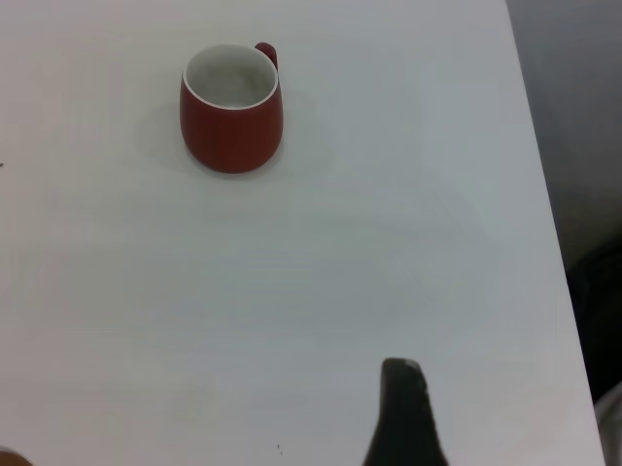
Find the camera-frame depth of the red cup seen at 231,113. 19.3 inches
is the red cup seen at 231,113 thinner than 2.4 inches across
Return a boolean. false
